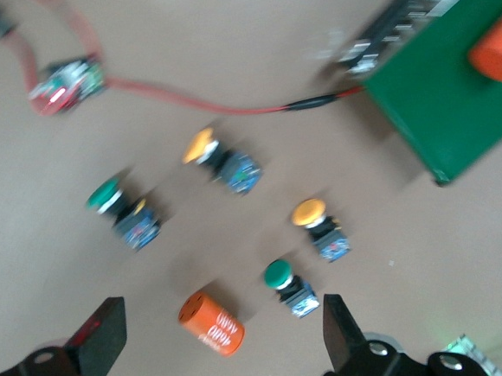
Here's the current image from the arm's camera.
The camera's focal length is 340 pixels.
To push the orange cylinder at column 203, row 317 away from the yellow-capped button at column 311, row 209, should I put my hand on the right or left side of the orange cylinder at column 203, row 317, as seen from the camera? Right.
If the image were rotated 180 degrees, which side of the yellow-capped button at column 311, row 209 would the orange cylinder at column 203, row 317 be on, right or left? Right.
Trimming the image upward from its lower edge, which of the yellow-capped button at column 311, row 209 or the orange cylinder at column 203, row 317 is the first to be trimmed off? The orange cylinder.
